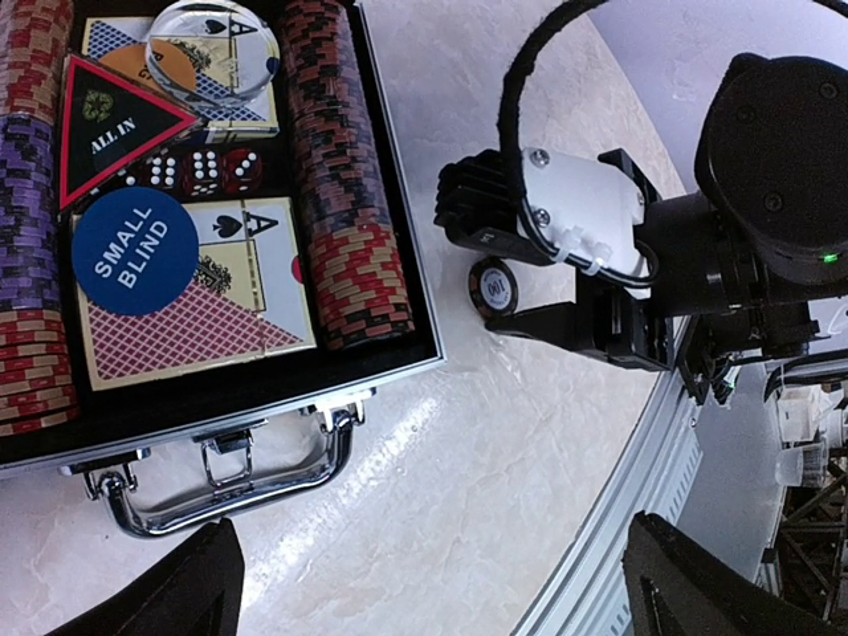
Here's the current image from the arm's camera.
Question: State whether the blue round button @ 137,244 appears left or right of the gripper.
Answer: left

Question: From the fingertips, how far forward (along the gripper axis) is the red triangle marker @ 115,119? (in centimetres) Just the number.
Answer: 9.1

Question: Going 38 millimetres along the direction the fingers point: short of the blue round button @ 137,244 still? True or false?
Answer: True

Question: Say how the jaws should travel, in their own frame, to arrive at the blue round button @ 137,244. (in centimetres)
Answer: 10.4 to the left, 4.8 up and 7.9 forward

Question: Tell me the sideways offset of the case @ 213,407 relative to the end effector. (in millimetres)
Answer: 75 to the left

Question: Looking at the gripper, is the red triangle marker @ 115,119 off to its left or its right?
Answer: left

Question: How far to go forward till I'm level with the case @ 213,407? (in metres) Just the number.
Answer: 0.060

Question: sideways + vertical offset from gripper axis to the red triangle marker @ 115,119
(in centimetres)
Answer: 11.4 to the left and 9.3 up

